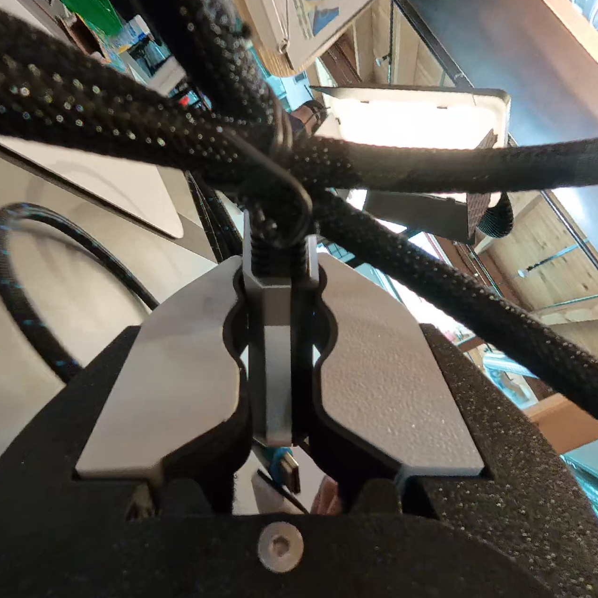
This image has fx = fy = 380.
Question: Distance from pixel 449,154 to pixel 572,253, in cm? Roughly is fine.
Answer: ~504 cm

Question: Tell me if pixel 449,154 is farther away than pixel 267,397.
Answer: no

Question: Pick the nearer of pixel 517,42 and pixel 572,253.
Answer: pixel 517,42

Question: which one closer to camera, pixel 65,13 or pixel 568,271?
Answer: pixel 65,13

